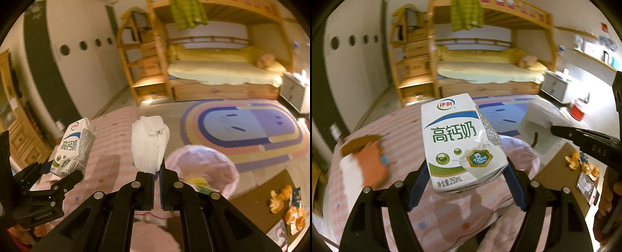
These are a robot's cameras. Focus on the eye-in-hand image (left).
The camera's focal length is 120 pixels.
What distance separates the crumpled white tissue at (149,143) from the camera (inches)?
4
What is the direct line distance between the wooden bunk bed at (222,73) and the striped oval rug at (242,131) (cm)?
66
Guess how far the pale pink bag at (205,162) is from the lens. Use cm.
48
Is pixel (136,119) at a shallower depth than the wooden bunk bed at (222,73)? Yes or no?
yes
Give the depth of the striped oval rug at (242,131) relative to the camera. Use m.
0.78
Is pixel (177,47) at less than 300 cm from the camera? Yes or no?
yes
